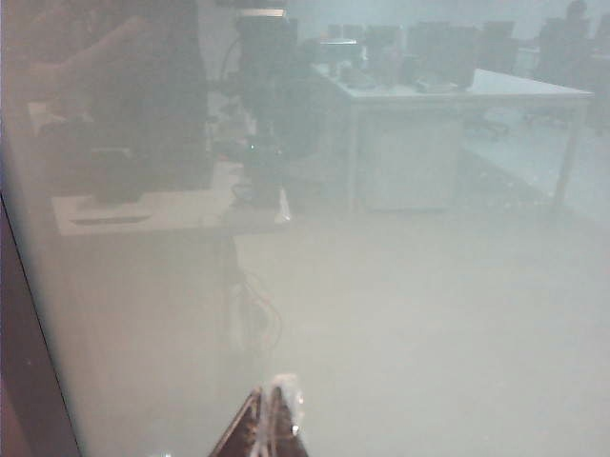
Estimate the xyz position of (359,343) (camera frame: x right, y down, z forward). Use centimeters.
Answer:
(4.5, 10.5, 39.2)

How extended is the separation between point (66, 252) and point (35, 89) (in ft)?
0.399

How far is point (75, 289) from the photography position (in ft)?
1.143

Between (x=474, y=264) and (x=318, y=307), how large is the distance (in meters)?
0.137

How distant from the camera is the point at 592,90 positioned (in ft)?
1.048

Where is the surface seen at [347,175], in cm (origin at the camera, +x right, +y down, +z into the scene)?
(2.8, -3.9, 32.7)

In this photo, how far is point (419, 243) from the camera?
0.356 meters

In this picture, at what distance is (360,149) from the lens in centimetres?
32.0

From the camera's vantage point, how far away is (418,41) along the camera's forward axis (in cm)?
29.4

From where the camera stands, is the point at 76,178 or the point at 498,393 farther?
the point at 498,393

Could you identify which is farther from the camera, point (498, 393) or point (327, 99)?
point (498, 393)

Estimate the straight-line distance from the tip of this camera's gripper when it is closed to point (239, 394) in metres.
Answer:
0.337

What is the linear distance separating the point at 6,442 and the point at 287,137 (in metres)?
0.345

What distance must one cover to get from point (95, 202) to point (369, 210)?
0.205 metres

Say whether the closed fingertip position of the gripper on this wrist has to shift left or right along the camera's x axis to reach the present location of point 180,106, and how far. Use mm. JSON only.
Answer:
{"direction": "left", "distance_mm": 79}

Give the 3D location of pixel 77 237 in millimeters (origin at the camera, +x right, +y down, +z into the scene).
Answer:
(-176, 8, 330)

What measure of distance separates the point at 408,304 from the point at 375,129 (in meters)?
0.157

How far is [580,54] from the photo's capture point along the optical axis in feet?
1.013

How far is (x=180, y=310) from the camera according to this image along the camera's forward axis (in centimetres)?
36.3

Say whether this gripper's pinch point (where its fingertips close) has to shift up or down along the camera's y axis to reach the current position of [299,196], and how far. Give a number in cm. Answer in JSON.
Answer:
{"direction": "up", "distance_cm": 6.1}

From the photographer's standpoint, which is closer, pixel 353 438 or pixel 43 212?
pixel 43 212

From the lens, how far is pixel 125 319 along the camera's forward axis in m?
0.363

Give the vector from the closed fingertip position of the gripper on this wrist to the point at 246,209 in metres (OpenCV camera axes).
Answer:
(-0.040, -0.050, 0.235)

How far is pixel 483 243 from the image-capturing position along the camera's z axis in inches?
14.19

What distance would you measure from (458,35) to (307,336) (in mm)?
265
